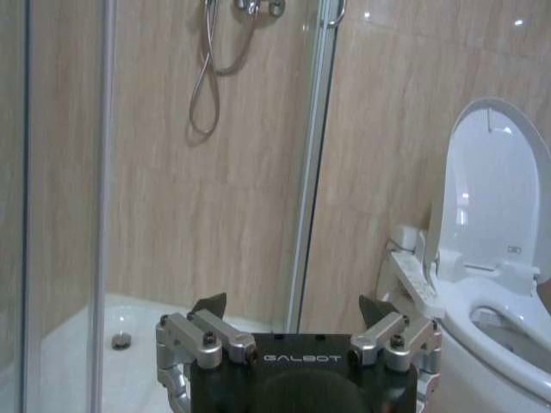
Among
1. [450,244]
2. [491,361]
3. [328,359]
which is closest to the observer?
[328,359]

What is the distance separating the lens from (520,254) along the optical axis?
3.169 ft

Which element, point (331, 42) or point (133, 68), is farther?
point (133, 68)

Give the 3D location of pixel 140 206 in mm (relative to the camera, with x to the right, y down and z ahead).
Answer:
(-596, -5, 1185)

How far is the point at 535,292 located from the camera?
0.933 meters

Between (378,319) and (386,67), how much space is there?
1.192 m

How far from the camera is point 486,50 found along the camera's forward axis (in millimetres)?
1200

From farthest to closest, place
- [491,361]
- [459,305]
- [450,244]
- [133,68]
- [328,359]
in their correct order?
1. [133,68]
2. [450,244]
3. [459,305]
4. [491,361]
5. [328,359]

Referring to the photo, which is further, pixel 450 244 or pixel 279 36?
pixel 279 36

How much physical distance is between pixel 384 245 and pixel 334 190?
0.290 m

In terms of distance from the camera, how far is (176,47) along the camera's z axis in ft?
3.774

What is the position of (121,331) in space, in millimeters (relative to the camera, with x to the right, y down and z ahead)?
(-609, 355, 1062)

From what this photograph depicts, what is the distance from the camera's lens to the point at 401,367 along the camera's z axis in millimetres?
133

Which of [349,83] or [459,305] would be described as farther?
[349,83]

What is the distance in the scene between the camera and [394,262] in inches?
39.48

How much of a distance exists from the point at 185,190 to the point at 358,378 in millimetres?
1156

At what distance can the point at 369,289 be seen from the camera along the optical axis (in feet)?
4.114

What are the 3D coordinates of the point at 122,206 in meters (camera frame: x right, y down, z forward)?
(-0.671, -0.002, 1.180)

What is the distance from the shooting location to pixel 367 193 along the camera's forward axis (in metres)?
1.226

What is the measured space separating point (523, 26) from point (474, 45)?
0.205 m

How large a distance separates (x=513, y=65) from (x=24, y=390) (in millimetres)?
1749

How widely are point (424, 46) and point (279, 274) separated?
952mm

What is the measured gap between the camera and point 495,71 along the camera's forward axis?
1.209 m
